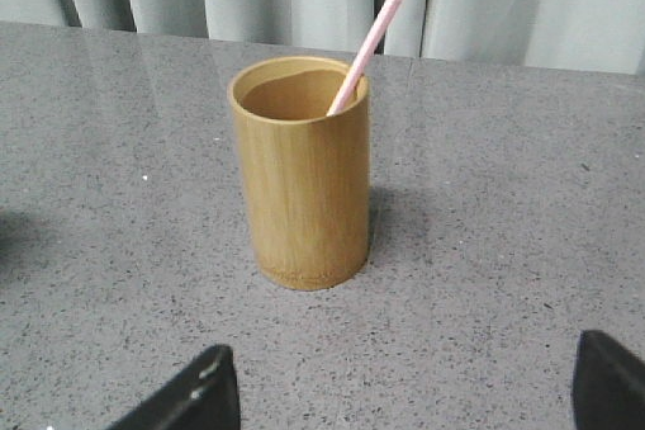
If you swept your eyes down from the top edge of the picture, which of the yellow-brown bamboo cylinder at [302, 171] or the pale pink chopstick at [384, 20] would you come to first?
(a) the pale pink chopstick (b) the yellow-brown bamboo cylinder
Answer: (a) the pale pink chopstick
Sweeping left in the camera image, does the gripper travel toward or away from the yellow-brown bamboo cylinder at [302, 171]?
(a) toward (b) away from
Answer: (a) toward
